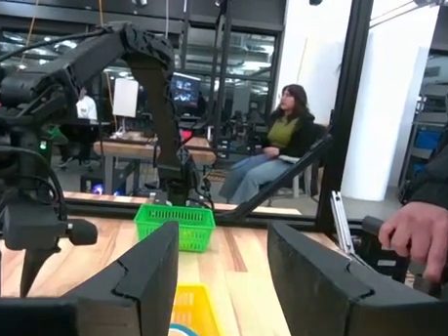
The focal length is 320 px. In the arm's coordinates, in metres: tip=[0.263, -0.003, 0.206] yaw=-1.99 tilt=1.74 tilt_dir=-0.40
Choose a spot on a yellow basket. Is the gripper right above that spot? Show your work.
Yellow basket: at (192, 308)
Where the gripper would land: below the picture
Error right in the picture ~ 0.001 m
Error up in the picture ~ 0.251 m
Picture right, in the arm's axes = (cos(yaw), sin(yaw)) = (cos(-1.99), sin(-1.99)) = (-0.407, -0.913)
Picture up, in the arm's axes = (-sin(yaw), cos(yaw)) = (0.913, -0.407)
Move = error right * picture right + error up * picture up = 0.001 * (-0.407, -0.913) + 0.251 * (0.913, -0.407) = (0.229, -0.103) m
Goal = tip + move = (0.263, -0.003) + (0.229, -0.103) = (0.492, -0.106) m
Length of the move = sqrt(0.229**2 + (-0.103)**2) = 0.251 m
Lined up (within 0.02 m)? 0.251 >= 0.02, so no
